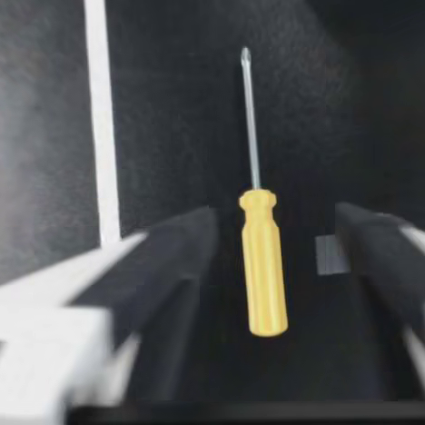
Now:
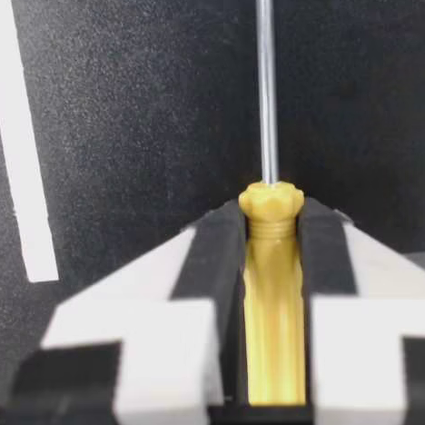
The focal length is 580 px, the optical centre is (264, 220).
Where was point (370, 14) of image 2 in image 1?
[306, 99]
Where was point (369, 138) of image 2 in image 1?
[309, 162]
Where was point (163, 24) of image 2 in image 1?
[201, 104]
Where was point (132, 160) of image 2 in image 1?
[180, 173]
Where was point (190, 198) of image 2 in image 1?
[211, 195]
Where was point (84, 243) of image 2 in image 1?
[150, 221]
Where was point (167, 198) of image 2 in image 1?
[199, 194]
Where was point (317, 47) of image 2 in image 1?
[280, 115]
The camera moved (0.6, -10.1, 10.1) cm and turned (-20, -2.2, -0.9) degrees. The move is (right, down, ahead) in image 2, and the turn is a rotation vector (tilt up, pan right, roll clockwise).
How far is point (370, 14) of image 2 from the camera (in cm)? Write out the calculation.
In image 1: (306, 99)
Lens distortion: small
With the camera's turn undone = (306, 99) rotated by (20, 2.2, 0.9) degrees = (341, -139)
Disparity in y = -139 - 14 = -153 px
Pixels from centre = -139 - 220 = -359 px
Depth = (focal length * move down - pixels from centre * move ahead) / disparity = (580 * (-10.1) - (-359) * 10.1) / (-153) = (-5858 - (-3625.9)) / (-153) = -2232.1 / (-153) = 14.6 cm
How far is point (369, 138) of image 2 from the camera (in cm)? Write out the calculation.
In image 1: (309, 162)
Lens distortion: small
With the camera's turn undone = (309, 162) rotated by (20, 2.2, 0.9) degrees = (340, -59)
Disparity in y = -59 - 138 = -197 px
Pixels from centre = -59 - 220 = -279 px
Depth = (focal length * move down - pixels from centre * move ahead) / disparity = (580 * (-10.1) - (-279) * 10.1) / (-197) = (-5858 - (-2817.9)) / (-197) = -3040.1 / (-197) = 15.4 cm
